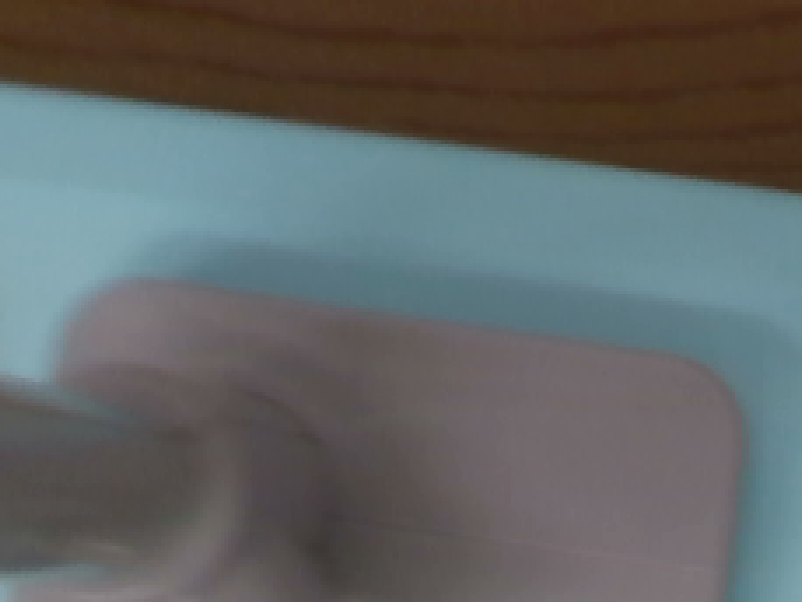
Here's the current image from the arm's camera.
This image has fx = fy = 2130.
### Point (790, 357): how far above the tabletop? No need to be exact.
Its height is 0.10m.

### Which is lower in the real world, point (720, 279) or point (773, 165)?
Point (773, 165) is lower.

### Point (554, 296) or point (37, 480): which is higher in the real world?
It's point (37, 480).

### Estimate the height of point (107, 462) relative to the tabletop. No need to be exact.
It's 0.18m up.

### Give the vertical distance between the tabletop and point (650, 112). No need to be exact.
Its height is 0.00m.

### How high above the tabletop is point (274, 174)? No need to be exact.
Its height is 0.10m.

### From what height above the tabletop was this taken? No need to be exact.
The camera is at 0.36m.

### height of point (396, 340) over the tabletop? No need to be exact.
Its height is 0.12m.

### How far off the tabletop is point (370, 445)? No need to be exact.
Its height is 0.12m.

